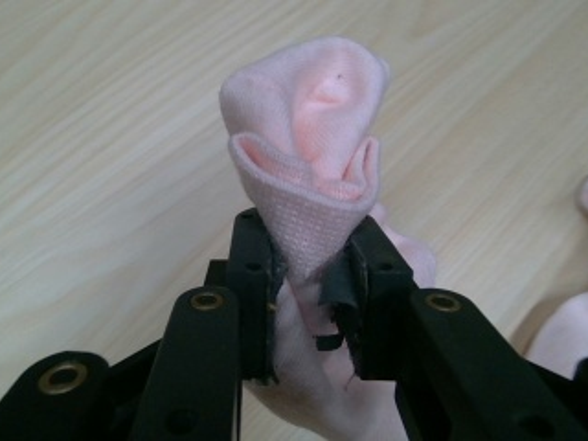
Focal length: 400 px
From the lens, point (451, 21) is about 24.7 cm away.
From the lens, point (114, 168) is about 18.4 cm away.
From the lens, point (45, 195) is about 17.4 cm away.
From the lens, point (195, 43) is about 21.2 cm away.
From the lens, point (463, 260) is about 20.1 cm away.
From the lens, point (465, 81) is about 23.5 cm away.
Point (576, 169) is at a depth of 22.9 cm.
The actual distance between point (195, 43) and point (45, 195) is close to 11.1 cm.
